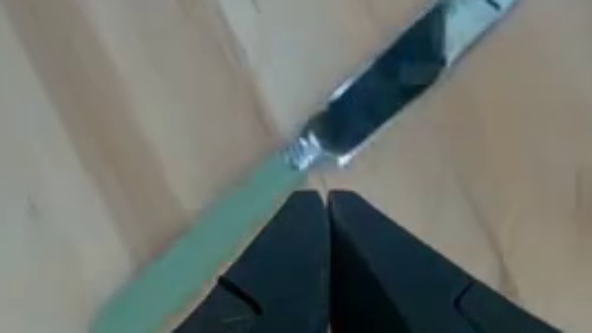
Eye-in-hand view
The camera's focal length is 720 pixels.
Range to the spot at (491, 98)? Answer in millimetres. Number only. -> 226
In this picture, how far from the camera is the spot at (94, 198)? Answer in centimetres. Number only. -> 26.0
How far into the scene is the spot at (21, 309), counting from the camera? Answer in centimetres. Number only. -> 27.2
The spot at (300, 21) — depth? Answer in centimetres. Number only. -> 23.6
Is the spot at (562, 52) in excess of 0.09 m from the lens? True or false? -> true
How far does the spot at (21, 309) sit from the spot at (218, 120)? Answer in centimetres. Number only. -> 10.6
